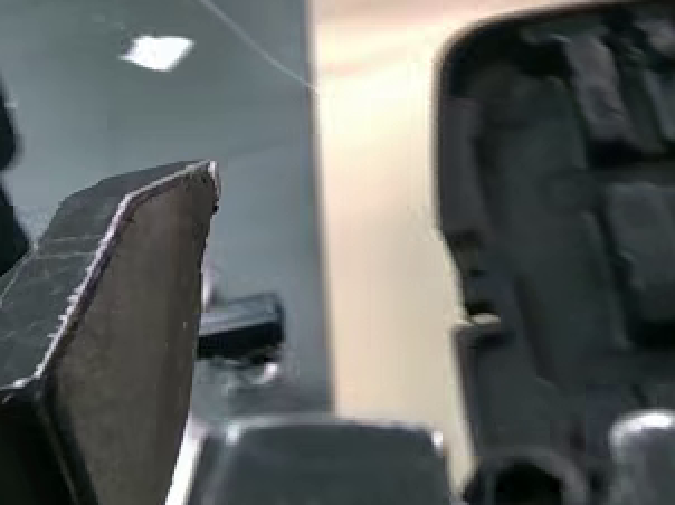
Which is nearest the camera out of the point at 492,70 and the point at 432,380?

the point at 432,380

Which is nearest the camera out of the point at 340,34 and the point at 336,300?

the point at 336,300

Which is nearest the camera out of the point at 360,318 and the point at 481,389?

the point at 481,389

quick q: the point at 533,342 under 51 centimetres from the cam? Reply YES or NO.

YES

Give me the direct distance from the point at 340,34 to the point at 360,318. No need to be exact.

about 15 centimetres

